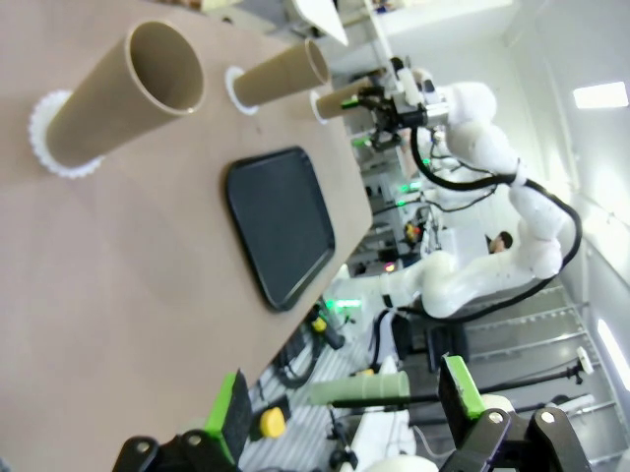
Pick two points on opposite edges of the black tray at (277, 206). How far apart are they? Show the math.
True size ~ 25.6 cm
Edge pixels: (260, 156), (305, 286)
Apparent size = sqrt((305 - 260)**2 + (286 - 156)**2) = 138 px
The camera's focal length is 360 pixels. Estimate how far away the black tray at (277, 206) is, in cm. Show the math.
Distance = focal length * true size / apparent size = 360 * 25.6 / 138 = 66.8 cm
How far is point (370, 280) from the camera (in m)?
1.080
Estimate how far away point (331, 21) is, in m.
1.340
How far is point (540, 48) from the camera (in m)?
3.111
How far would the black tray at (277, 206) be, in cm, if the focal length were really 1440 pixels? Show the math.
Distance = focal length * true size / apparent size = 1440 * 25.6 / 138 = 267.1 cm
